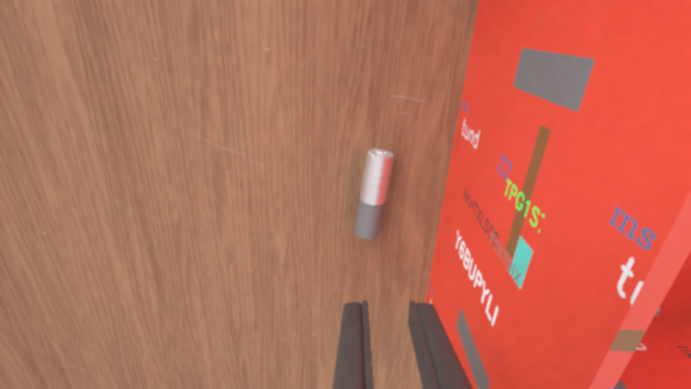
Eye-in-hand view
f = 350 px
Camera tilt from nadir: 26°
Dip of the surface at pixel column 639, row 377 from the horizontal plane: 90°
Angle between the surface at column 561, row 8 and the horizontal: 90°
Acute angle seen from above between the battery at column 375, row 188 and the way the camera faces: 6°
